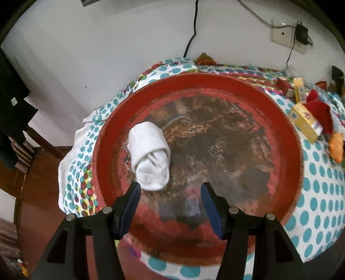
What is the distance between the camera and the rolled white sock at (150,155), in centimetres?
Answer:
15.0 centimetres
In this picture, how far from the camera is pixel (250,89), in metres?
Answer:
0.207 metres
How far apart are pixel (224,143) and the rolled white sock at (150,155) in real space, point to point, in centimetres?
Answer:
11.6 centimetres
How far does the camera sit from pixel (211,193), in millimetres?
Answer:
93 millimetres
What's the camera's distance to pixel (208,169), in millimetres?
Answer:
176 millimetres
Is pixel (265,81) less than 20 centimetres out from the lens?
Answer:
No
